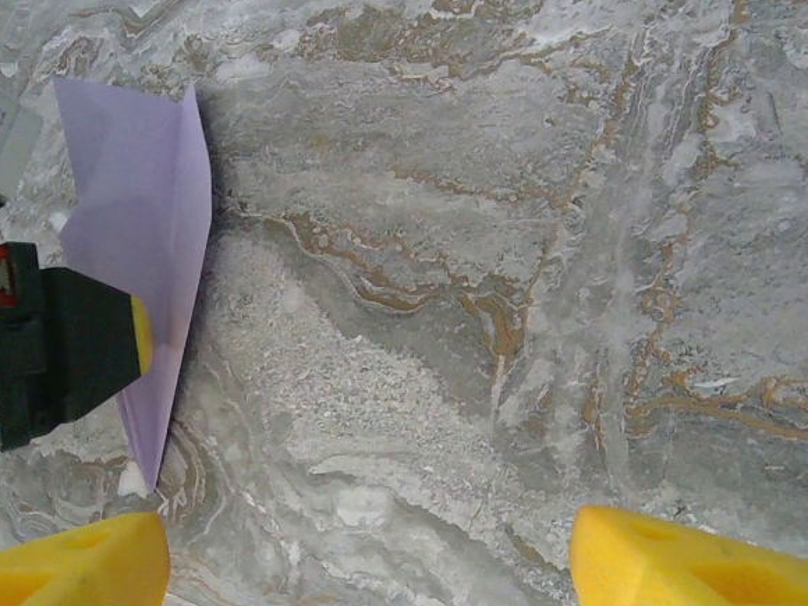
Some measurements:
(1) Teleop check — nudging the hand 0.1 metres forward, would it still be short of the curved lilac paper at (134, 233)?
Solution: Yep
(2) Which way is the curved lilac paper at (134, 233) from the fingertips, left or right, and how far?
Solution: Left 4.8 inches
